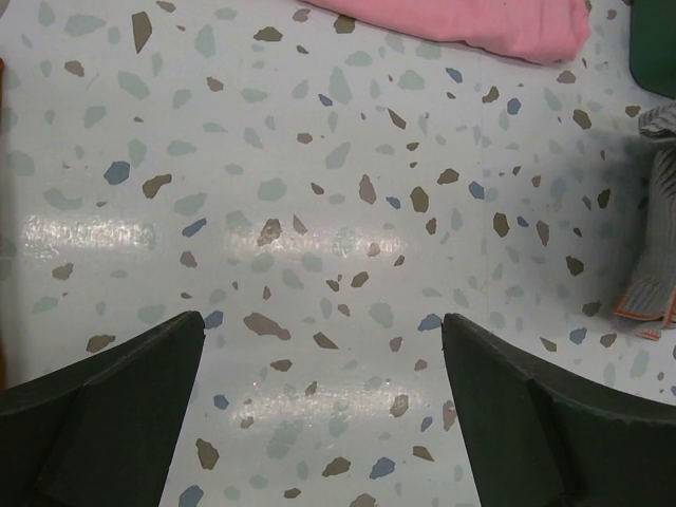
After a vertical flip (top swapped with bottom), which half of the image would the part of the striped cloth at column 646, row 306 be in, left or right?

Right.

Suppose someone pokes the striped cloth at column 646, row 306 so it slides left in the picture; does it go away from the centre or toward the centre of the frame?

Toward the centre.

